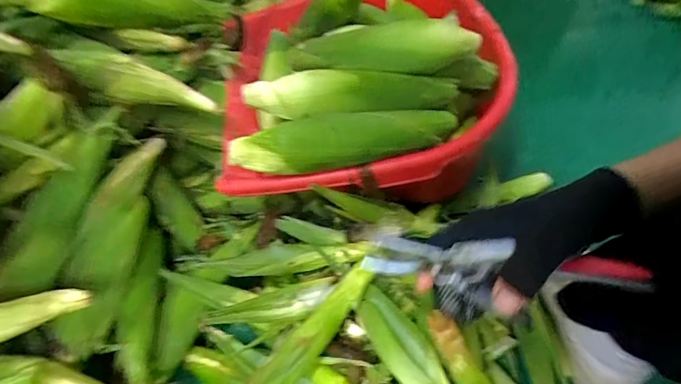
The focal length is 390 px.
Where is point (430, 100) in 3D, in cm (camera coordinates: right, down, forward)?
(11.8, -11.9, 50.4)

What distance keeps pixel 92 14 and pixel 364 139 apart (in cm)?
44.0

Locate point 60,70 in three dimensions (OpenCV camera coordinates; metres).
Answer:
(-0.318, -0.137, 0.440)

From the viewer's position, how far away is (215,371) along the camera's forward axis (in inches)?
19.36

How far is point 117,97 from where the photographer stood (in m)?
0.475

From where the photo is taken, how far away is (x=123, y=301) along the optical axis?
1.526ft

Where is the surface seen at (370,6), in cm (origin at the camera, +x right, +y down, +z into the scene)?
(4.8, -29.8, 62.1)

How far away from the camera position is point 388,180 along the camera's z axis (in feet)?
1.594

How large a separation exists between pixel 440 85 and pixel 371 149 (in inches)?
5.32

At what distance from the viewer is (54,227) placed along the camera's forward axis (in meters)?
0.457

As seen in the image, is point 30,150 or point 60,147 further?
point 60,147

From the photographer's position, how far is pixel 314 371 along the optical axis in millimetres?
454

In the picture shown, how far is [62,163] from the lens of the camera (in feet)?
1.246

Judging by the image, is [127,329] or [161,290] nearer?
[127,329]

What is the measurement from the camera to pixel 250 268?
54.6 centimetres

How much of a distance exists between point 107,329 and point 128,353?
0.132 ft

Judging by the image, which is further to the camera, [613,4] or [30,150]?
[613,4]

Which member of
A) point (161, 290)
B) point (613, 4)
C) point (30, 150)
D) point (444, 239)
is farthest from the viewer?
point (613, 4)

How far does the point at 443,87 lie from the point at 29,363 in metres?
0.558

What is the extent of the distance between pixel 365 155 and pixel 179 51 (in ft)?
1.114

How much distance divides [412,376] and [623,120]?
74.2cm

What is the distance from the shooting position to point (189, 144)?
0.600 m

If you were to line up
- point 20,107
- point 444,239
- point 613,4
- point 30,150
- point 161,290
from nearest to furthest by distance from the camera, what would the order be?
point 444,239 < point 30,150 < point 20,107 < point 161,290 < point 613,4
